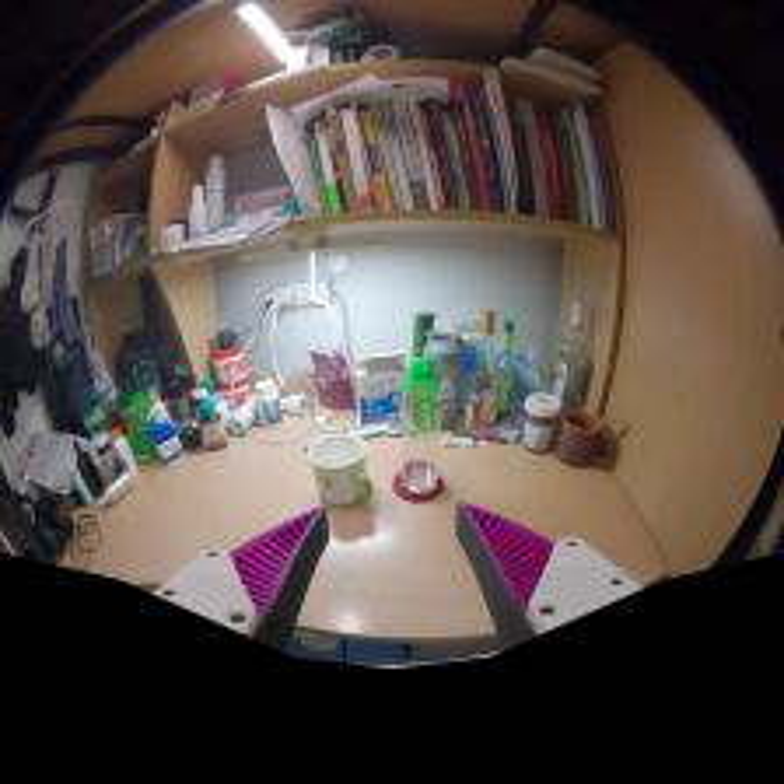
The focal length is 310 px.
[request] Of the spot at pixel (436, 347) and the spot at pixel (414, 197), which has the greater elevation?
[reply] The spot at pixel (414, 197).
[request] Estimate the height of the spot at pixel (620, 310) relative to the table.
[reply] About 317 mm.
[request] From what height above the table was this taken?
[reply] About 375 mm.
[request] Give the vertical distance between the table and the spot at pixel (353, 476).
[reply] About 65 mm.
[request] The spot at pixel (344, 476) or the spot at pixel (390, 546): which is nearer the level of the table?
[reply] The spot at pixel (390, 546).
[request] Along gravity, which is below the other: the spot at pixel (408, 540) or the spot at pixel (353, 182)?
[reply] The spot at pixel (408, 540).
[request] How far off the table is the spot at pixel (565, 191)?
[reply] About 546 mm.
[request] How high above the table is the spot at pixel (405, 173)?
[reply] About 547 mm.
